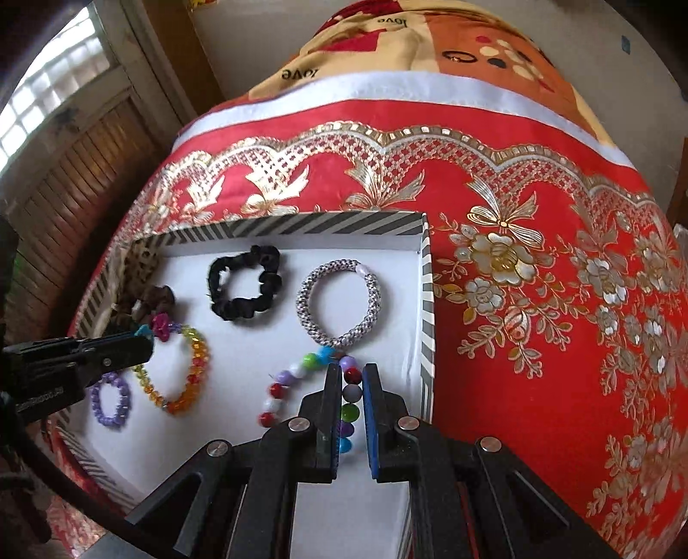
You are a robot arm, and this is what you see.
(1) Which one is closer up, the spot at column 194, row 503 or the spot at column 519, row 211?
Solution: spot at column 194, row 503
(2) Which is the more distant of the spot at column 456, row 348 and the spot at column 327, row 141?
Solution: spot at column 327, row 141
(3) which is nearer, the spot at column 305, row 365 or the spot at column 314, row 175
Solution: spot at column 305, row 365
(4) distance camera the spot at column 264, row 354
Use centimetres. Roughly is fine. Number only.
Solution: 16
(5) Distance of the spot at column 194, row 503 relative to the spot at column 327, row 141? Use centimetres. Roughly is fine. Number only.
Solution: 28
